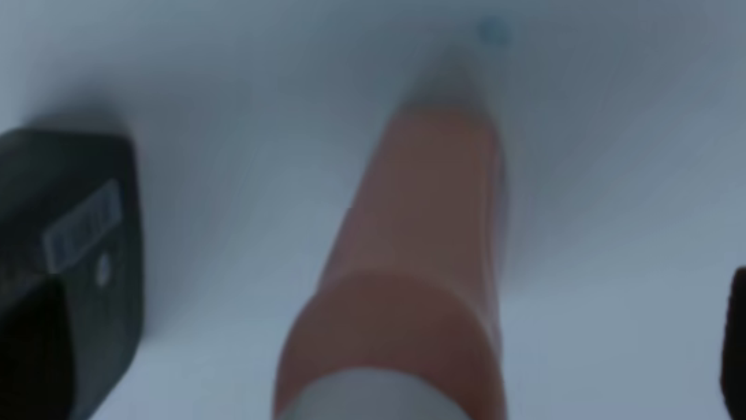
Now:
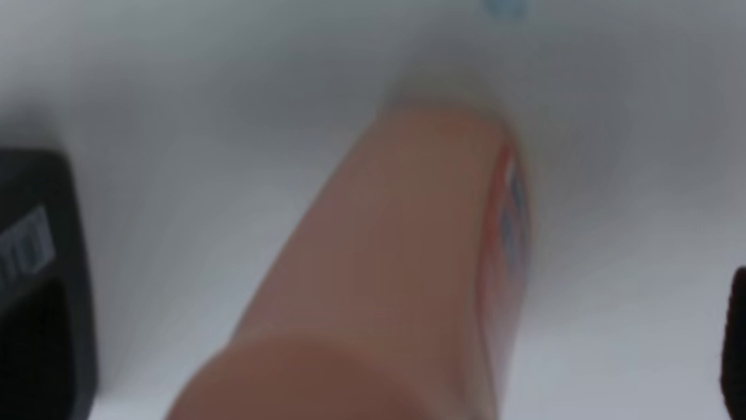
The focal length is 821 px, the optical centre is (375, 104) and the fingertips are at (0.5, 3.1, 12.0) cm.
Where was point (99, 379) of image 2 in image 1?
[144, 325]
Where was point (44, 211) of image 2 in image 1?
[116, 184]
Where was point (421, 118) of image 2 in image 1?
[427, 117]
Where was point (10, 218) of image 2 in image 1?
[93, 186]
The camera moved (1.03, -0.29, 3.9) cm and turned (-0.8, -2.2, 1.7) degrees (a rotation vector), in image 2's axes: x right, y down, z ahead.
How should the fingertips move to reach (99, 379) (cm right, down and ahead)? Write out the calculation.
Same point in image 1: (144, 325)
Lens distortion: small
With the camera's turn undone = (144, 325) rotated by (0.8, 2.2, -1.7) degrees = (185, 317)
Parallax in x = 185 - 99 = 86 px
Pixels from centre = 185 - 375 = -190 px
Depth = (focal length * move right - pixels from centre * move ahead) / parallax = (821 * 1.03 - (-190) * 3.9) / 86 = (845.63 - (-741)) / 86 = 1586.63 / 86 = 18.4 cm
Right of the camera ≈ -6.1 cm
Down from the camera ≈ 6.1 cm
Offset = (right, down, depth) - fingertips = (-6.1, 6.1, 18.4) - (0.5, 3.1, 12.0) = (-6.6, 3.0, 6.4) cm
If I closed now, would that point be between the fingertips? no
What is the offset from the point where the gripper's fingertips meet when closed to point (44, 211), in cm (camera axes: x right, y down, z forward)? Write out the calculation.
Same point in image 1: (116, 184)
Lens distortion: small
With the camera's turn undone = (116, 184) rotated by (0.8, 2.2, -1.7) degrees = (153, 179)
Parallax in x = 153 - 44 = 109 px
Pixels from centre = 153 - 375 = -222 px
Depth = (focal length * move right - pixels from centre * move ahead) / parallax = (821 * 1.03 - (-222) * 3.9) / 109 = (845.63 - (-865.8)) / 109 = 1711.43 / 109 = 15.7 cm
Right of the camera = (x - centre x) * depth / focal length = (44 - 375) * 15.7 / 821 = -6.3 cm
Down from the camera = (y - centre y) * depth / focal length = (211 - 104) * 15.7 / 821 = 2.0 cm
Offset = (right, down, depth) - fingertips = (-6.3, 2.0, 15.7) - (0.5, 3.1, 12.0) = (-6.8, -1.1, 3.7) cm
If I closed now, would that point be between the fingertips? no
